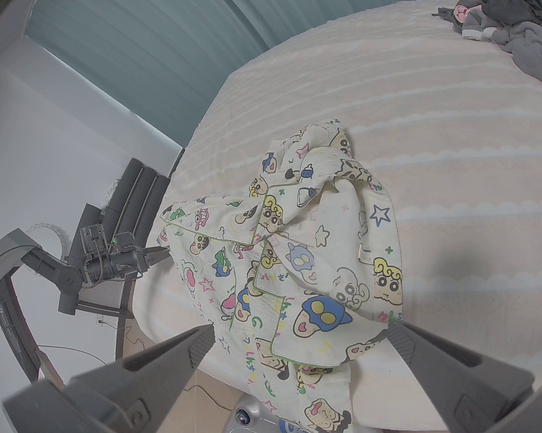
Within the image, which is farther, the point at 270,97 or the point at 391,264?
the point at 270,97

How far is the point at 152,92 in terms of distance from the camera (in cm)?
156.3

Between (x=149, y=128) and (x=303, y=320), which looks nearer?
(x=303, y=320)

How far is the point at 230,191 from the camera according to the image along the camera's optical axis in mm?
388

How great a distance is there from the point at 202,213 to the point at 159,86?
1.986 m

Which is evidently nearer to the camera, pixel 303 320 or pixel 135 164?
pixel 303 320

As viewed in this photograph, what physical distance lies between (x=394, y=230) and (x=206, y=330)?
0.631 feet

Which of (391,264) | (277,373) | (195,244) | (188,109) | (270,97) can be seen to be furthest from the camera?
(188,109)

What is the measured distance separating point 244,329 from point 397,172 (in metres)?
0.284

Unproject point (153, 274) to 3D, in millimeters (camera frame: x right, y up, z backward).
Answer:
(-336, -156, -468)

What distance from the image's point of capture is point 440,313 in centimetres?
11.0

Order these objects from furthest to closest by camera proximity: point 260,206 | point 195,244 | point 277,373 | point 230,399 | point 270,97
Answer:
point 230,399 → point 270,97 → point 195,244 → point 260,206 → point 277,373

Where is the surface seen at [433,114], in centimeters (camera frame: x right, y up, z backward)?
(22.7, 15.6, -18.8)

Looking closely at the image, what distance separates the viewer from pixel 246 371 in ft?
0.632

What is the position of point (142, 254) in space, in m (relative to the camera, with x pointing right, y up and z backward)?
(-0.283, -0.077, -0.363)

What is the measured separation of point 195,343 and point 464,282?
213 mm

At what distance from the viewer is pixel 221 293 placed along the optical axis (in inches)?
10.71

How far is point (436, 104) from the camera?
0.190 metres

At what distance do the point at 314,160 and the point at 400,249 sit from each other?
136 mm

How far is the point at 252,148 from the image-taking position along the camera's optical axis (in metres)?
0.413

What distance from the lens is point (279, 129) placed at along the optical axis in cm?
38.6

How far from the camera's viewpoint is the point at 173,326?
32.4 cm

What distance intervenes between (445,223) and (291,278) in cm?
18.0
